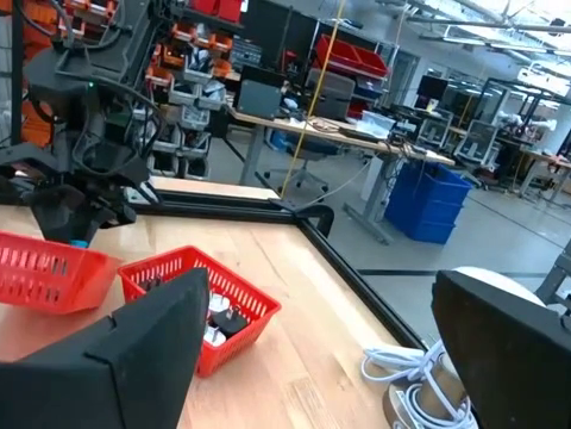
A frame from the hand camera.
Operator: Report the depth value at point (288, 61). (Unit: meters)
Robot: around 4.412 m
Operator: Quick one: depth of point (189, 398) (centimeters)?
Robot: around 35.7 cm
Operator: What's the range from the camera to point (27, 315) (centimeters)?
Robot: around 39.1 cm
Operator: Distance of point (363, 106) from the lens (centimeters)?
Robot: around 360.3 cm
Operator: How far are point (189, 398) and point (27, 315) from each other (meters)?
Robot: around 0.192 m
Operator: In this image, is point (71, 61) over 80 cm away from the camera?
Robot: nope
